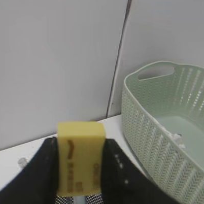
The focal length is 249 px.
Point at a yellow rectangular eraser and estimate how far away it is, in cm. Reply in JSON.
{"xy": [79, 157], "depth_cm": 10.8}
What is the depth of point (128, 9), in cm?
31.3
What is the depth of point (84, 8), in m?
0.28
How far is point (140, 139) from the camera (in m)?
0.31
